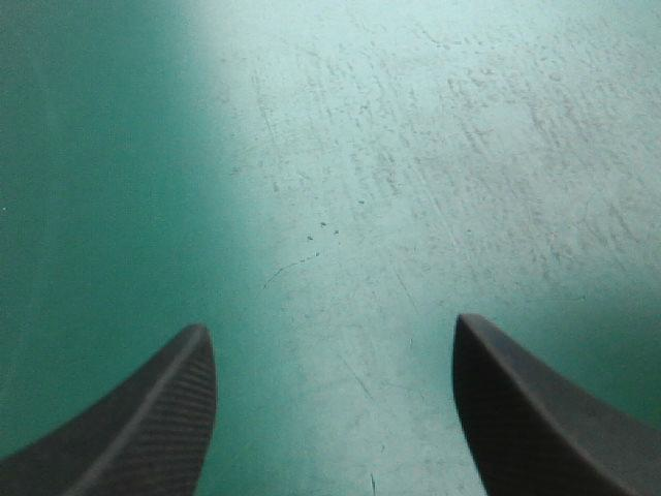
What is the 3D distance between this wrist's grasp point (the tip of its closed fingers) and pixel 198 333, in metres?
0.032

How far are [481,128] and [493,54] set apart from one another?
92mm

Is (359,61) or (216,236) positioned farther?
(359,61)

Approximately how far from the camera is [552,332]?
0.271 metres

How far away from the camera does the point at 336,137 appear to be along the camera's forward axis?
37.1cm

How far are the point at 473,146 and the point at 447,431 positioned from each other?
0.197 metres

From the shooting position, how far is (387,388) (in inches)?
10.09

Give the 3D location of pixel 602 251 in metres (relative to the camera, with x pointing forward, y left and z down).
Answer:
(0.300, -0.161, 0.017)

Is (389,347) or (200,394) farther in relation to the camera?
(389,347)

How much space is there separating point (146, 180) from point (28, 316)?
4.41 inches

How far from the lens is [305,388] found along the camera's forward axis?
258 mm

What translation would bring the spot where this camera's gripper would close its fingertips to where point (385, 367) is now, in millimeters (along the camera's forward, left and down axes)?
(143, -29, 43)

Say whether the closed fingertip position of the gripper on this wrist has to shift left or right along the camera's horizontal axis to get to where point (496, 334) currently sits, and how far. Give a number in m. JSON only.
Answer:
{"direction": "right", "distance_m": 0.033}

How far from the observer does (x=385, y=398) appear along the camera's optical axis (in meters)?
0.253

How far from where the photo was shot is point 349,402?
0.829ft

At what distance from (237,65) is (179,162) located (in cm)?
11.7

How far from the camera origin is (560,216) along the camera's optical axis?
31.7 cm

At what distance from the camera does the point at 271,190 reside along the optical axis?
0.342m

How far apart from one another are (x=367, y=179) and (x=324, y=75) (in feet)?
0.392

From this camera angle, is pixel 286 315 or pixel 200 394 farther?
pixel 286 315

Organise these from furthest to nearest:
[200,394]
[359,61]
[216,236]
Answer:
[359,61], [216,236], [200,394]

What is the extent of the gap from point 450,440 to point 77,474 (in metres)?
0.210

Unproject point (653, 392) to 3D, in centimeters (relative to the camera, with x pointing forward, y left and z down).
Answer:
(25.0, -15.8, 8.2)

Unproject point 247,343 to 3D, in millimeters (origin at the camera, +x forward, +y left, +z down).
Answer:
(275, 43, 65)

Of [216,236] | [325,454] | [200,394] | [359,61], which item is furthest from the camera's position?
[359,61]

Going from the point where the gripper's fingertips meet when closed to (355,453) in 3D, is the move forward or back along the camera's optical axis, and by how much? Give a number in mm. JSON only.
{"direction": "forward", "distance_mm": 119}

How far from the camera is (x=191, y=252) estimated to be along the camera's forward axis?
12.34 inches
